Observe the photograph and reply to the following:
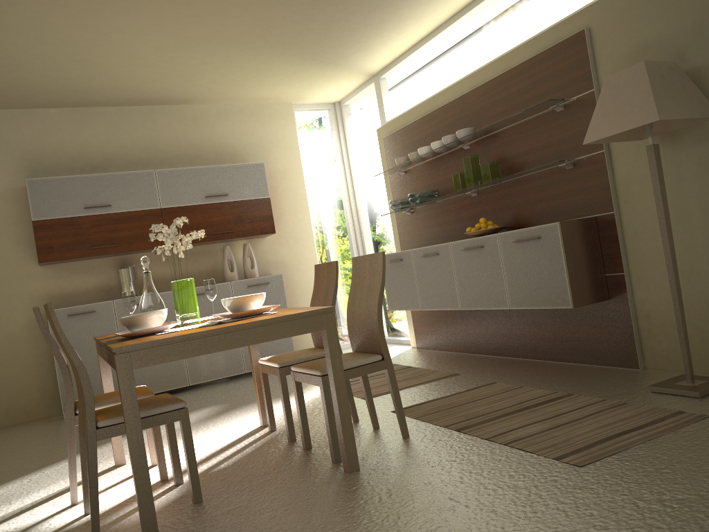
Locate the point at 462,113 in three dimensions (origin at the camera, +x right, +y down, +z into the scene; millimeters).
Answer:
(920, -1305, 5247)

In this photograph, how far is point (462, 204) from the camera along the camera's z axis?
17.8ft

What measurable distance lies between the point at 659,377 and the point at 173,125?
524 cm

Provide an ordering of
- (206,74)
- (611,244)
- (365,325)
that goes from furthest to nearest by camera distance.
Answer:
(206,74) > (611,244) > (365,325)

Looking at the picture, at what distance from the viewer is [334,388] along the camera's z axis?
2.90 meters

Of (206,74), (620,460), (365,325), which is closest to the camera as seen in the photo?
(620,460)

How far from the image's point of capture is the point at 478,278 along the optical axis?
482 centimetres

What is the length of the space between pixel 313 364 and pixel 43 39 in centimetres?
329

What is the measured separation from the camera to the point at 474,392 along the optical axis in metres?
4.11

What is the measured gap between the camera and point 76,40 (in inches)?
184

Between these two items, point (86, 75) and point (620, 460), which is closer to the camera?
point (620, 460)

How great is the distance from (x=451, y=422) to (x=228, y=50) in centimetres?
372

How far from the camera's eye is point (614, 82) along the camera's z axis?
3378 mm

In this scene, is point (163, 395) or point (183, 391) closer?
point (163, 395)

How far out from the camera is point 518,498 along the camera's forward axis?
91.0 inches

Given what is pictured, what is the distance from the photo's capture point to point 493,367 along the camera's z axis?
486cm

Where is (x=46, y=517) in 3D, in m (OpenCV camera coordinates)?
(-1.50, 1.22, 2.98)

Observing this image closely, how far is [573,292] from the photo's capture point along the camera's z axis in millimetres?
3999

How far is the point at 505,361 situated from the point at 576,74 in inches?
89.1

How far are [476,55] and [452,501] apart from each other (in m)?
3.97

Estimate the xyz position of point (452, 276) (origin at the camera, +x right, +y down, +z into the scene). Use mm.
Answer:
(818, 90, 5125)

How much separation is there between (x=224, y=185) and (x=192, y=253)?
2.66 ft

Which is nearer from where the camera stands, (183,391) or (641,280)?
(641,280)
